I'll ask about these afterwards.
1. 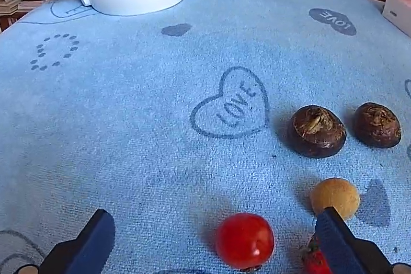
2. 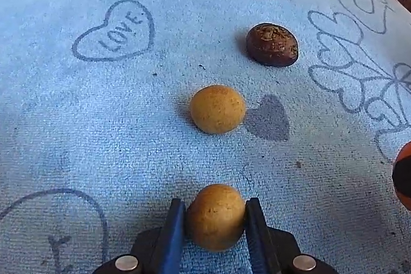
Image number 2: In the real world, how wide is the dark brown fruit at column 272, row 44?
The breadth of the dark brown fruit at column 272, row 44 is about 3.9 cm.
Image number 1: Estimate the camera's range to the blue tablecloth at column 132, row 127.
Measured from the camera, the blue tablecloth at column 132, row 127 is 20.3 cm away.
